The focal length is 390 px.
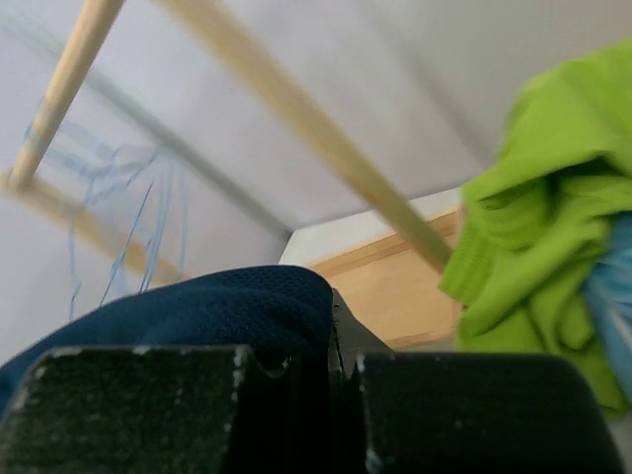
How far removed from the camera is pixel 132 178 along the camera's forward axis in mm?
895

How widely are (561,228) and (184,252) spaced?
2.767ft

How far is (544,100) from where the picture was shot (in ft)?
0.973

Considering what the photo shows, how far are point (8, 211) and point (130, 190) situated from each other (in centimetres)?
23.2

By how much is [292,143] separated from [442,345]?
1.679 feet

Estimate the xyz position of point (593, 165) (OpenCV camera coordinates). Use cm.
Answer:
(20.3, -5.6, 28.6)

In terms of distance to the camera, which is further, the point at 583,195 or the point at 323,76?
the point at 323,76

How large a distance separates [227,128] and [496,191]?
2.262 feet

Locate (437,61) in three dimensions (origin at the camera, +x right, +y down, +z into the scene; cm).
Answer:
(16.7, -25.9, 55.6)

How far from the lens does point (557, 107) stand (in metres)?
0.287

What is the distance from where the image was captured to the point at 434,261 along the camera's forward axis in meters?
0.526

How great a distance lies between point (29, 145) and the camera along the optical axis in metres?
0.563

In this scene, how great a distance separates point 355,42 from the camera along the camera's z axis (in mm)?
578

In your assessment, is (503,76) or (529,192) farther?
(503,76)

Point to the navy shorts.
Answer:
(217,306)

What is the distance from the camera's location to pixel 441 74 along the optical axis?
570 mm

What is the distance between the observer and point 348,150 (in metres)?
0.437
